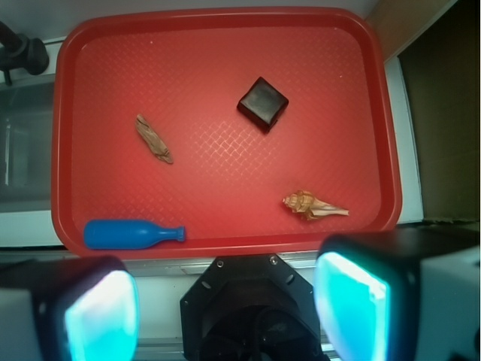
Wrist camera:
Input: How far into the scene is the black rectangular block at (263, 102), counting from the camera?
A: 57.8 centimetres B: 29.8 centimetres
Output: B: 29.8 centimetres
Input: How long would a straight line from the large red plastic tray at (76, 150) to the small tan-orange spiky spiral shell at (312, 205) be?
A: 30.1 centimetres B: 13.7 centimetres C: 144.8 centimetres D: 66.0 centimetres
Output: A: 30.1 centimetres
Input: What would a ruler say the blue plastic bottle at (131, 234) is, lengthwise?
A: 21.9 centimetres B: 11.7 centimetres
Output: B: 11.7 centimetres
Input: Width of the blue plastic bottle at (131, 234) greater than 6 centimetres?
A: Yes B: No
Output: B: No
